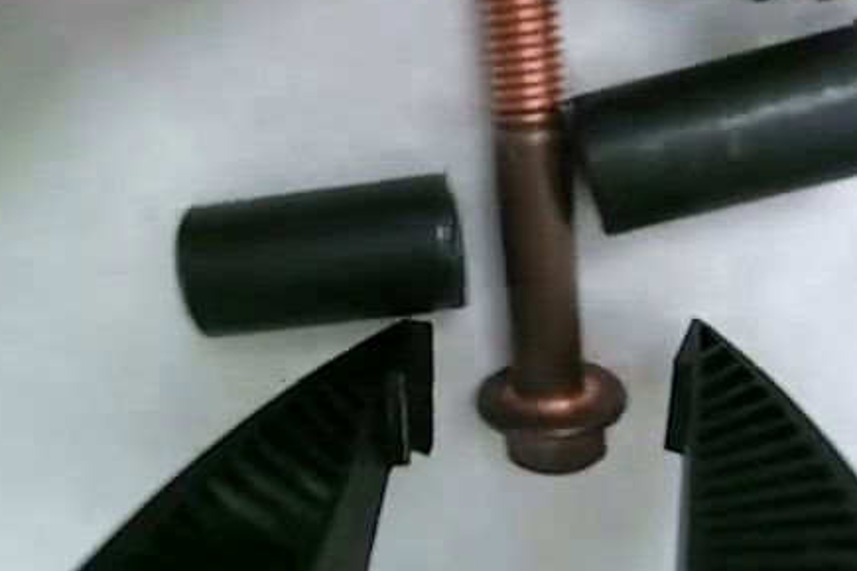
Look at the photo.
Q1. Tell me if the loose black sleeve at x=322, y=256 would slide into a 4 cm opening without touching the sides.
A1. yes

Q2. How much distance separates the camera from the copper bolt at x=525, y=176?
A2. 0.116 m

